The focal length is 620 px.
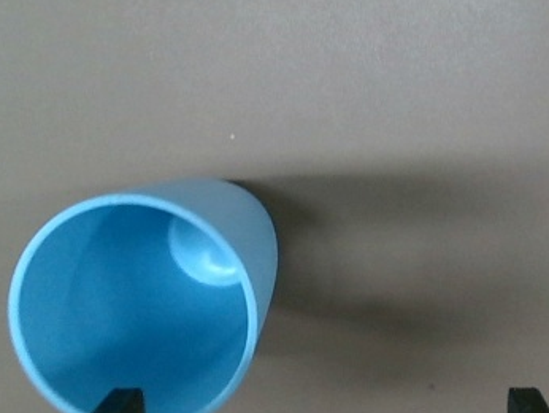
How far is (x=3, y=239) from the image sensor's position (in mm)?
316

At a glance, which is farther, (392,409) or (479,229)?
(392,409)

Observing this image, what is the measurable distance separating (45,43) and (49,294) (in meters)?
0.121

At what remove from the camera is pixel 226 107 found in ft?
0.929

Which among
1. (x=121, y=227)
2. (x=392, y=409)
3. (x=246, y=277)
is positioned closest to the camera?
(x=246, y=277)

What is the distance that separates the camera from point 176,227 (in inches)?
11.93

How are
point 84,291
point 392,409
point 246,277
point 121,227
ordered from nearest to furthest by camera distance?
point 246,277 → point 84,291 → point 121,227 → point 392,409

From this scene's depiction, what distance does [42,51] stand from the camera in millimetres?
292

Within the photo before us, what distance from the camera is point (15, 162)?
0.306 m

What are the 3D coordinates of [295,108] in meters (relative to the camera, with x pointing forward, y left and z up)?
(0.278, -0.010, 0.044)

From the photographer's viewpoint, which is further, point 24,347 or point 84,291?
point 84,291

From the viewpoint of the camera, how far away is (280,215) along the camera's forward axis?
0.960ft

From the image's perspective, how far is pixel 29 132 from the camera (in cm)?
30.2

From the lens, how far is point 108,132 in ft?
0.969

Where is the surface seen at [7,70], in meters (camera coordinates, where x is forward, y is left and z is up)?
(0.297, 0.120, 0.062)

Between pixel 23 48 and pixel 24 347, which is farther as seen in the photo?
pixel 23 48

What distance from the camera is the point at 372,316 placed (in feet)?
0.972

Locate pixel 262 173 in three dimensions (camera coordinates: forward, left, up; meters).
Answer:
(0.288, 0.005, 0.015)

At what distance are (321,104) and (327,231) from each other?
2.35 inches

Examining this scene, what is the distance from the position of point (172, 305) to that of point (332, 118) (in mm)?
112

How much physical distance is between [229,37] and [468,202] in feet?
0.432

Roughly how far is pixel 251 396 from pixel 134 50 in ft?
0.572

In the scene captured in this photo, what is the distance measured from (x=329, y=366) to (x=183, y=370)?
7.8 cm
